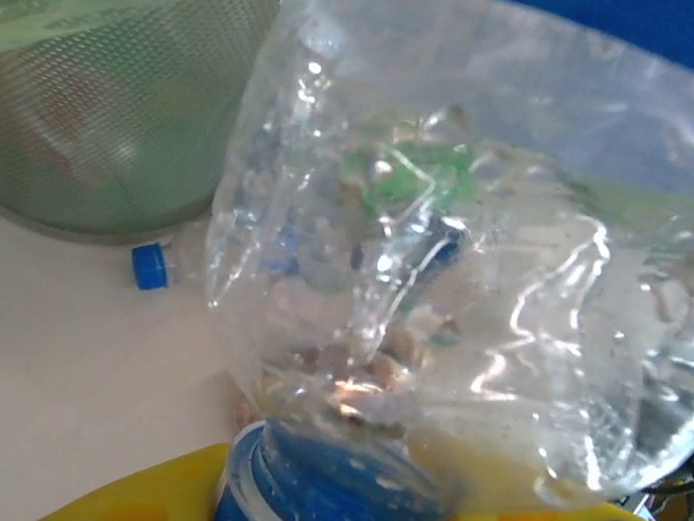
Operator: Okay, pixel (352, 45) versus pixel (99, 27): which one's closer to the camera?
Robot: pixel (352, 45)
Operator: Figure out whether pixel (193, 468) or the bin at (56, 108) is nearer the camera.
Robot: pixel (193, 468)
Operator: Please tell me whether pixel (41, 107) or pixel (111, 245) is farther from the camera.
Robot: pixel (111, 245)
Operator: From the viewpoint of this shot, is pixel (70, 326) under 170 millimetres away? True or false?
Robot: false
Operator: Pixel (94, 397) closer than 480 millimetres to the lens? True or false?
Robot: true
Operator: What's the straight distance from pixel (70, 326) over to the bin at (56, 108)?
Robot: 160 millimetres
